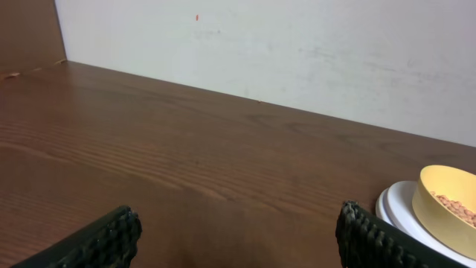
The yellow bowl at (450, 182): nearer than 900 mm to the end effector's fingertips?
Yes

how much to nudge the hand left or right for the white scale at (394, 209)
Tell me briefly.
Best guess: 200 mm right.

How far is the white scale in front of your fingers, counting only the gripper's forward direction? Tell me briefly.
Looks like 165 mm.

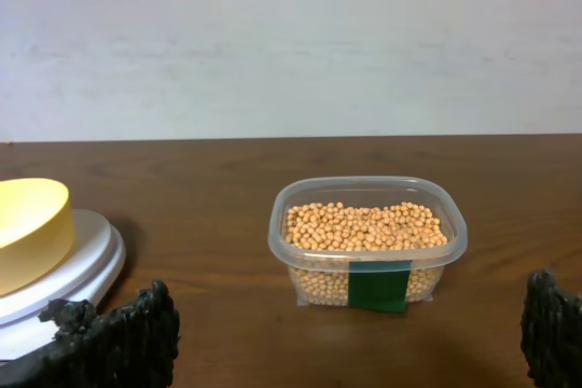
The green label: nearer than 360 mm to the end effector's fingertips?
Yes

how much to nudge the hand left or right for the pale yellow bowl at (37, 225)
Tell me briefly.
Best guess: 227 mm left.

How far is the white scale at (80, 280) in front of your fingers, counting only the gripper's forward direction? Tell me briefly.
Looks like 153 mm.

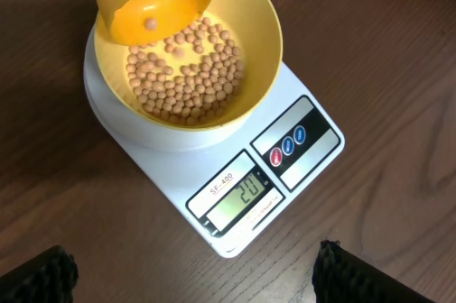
The pale yellow bowl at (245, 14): nearer than 380 mm to the end effector's fingertips?
Yes

how much to nudge the hand left or right for the white scale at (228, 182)
Tell me briefly.
Best guess: 27 mm right.

How far is the display in front of your fingers, counting only the gripper's forward direction? Tell me briefly.
Looks like 137 mm.

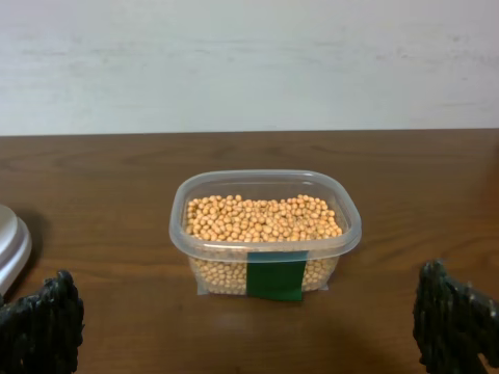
The green label: nearer than 130 mm to the end effector's fingertips?
No

